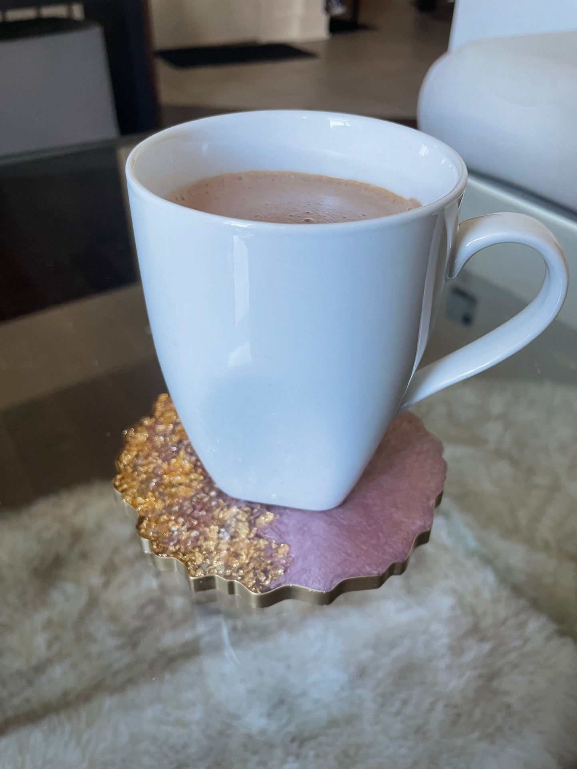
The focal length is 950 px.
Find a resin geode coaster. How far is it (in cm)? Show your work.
Location: (278, 533)
Edges: (125, 503), (430, 524)
Apparent size = √((430 − 125)² + (524 − 503)²) = 306 px
Actual size ≈ 9.4 cm
Depth = focal length × actual size ÷ apparent size = 950 × 9.4 ÷ 306 = 29.2 cm
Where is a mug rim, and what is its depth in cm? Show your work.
Location: (302, 227)
Edges: (127, 171), (466, 183)
Apparent size = √((466 − 127)² + (183 − 171)²) = 339 px
Actual size ≈ 8.5 cm
Depth = focal length × actual size ÷ apparent size = 950 × 8.5 ÷ 339 = 23.8 cm
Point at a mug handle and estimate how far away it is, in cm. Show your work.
Location: (511, 327)
Edges: (400, 410), (540, 223)
Apparent size = √((540 − 400)² + (410 − 223)²) = 234 px
Actual size ≈ 6.8 cm
Depth = focal length × actual size ÷ apparent size = 950 × 6.8 ÷ 234 = 27.6 cm
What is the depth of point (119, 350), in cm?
36.8
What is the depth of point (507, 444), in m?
0.328
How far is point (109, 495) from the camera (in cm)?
30.1
